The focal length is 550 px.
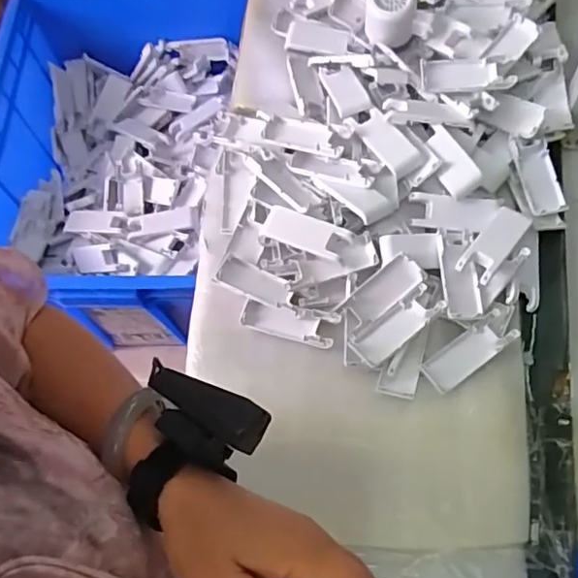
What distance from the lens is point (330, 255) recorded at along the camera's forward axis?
59.0 cm

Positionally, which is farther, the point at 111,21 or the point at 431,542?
the point at 111,21

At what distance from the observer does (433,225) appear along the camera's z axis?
1.995 ft

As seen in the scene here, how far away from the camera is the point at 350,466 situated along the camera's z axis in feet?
1.72

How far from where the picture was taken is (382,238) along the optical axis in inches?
23.35

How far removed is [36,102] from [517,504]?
3.161 feet

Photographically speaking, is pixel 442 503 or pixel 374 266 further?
pixel 374 266

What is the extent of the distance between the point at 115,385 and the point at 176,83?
741 mm

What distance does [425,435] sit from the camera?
531 millimetres

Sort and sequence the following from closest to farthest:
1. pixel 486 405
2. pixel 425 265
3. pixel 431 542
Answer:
pixel 431 542 → pixel 486 405 → pixel 425 265

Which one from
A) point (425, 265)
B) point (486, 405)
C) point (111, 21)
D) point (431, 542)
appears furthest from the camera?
point (111, 21)

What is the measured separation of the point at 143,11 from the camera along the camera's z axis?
96.1 centimetres

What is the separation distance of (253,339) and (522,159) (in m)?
0.37

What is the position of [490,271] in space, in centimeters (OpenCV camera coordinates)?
(20.9, -1.6, 56.1)

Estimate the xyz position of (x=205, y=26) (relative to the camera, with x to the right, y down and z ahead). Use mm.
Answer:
(-129, -411, 962)

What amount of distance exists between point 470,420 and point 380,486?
11.4cm

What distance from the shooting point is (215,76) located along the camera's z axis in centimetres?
99.7

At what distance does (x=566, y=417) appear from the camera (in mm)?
519

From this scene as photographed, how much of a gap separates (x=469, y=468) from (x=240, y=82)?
0.56 meters

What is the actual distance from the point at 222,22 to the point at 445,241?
580 mm

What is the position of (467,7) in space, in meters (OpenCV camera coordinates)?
(0.228, -0.347, 0.731)

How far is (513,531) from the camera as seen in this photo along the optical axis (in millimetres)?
477
